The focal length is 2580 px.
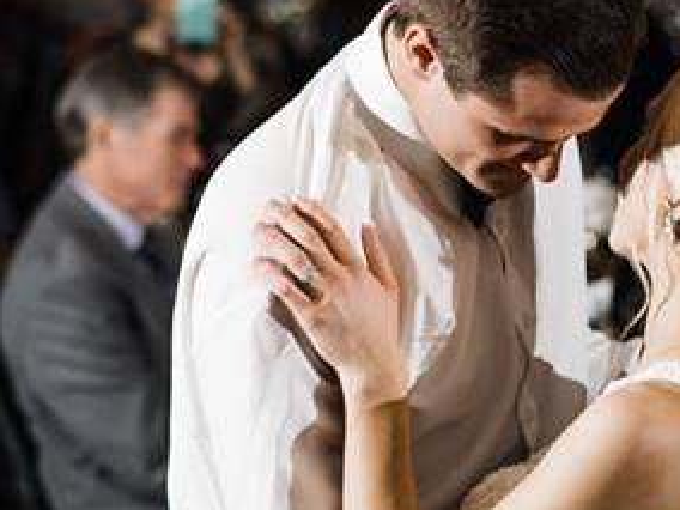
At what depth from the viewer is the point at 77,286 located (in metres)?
4.00

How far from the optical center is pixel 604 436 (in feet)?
6.35

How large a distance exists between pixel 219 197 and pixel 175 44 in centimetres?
384

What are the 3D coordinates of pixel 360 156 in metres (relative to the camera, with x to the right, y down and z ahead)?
(0.02, -0.08, 2.06)

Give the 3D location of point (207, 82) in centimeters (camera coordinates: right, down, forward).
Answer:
(-30, -39, 585)

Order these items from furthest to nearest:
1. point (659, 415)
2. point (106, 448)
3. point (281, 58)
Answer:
point (281, 58), point (106, 448), point (659, 415)

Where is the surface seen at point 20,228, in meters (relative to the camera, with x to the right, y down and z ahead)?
(-0.78, -0.06, 6.38)

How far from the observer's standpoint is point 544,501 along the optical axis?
193cm

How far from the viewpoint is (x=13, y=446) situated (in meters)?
3.96

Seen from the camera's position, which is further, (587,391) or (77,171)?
(77,171)

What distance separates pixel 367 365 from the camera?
194 centimetres

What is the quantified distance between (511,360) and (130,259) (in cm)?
195

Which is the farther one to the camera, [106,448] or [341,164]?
[106,448]

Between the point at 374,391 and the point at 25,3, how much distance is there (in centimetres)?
538

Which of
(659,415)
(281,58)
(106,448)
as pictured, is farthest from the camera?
(281,58)

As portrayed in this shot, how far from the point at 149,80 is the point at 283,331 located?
2422mm

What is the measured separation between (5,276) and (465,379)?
2.27 metres

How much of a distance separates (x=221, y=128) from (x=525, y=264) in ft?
11.7

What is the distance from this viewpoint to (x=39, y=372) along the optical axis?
400cm

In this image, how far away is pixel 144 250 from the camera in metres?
4.24

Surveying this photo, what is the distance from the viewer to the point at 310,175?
205 cm

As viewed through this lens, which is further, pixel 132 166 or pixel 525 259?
pixel 132 166

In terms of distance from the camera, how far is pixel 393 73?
80.6 inches
